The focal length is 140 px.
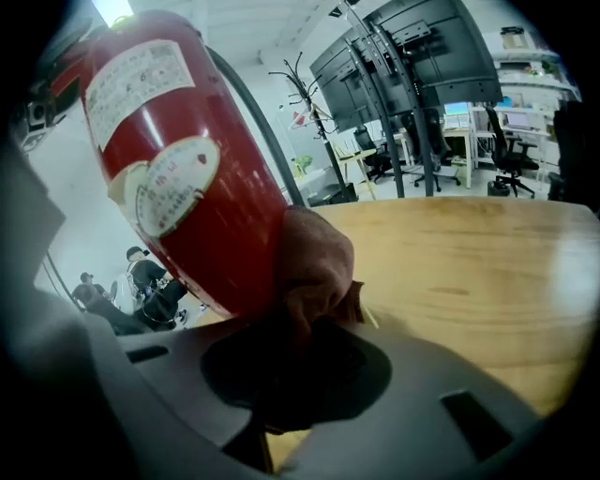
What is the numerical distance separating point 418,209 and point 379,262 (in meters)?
0.187

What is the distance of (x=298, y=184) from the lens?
1103mm

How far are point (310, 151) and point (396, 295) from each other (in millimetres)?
1782

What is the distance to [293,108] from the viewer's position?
1307 millimetres

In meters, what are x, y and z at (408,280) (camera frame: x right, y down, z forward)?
(0.159, 0.062, 0.170)

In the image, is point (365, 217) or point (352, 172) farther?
point (352, 172)

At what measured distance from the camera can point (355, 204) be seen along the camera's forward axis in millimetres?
423

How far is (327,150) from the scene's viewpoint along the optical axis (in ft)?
3.355

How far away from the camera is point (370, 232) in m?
0.293

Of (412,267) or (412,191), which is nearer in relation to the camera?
(412,267)

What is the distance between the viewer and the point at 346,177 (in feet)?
5.784

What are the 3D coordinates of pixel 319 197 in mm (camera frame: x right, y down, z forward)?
(224, -442, 1502)

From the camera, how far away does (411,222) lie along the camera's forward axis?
0.253m

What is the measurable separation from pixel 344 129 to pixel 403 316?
1305 millimetres

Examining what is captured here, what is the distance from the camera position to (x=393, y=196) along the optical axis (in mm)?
1728

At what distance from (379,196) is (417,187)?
59.1 cm

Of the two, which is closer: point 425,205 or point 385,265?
point 385,265

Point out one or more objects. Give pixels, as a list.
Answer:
- brownish cloth (314,258)
- black hose (265,133)
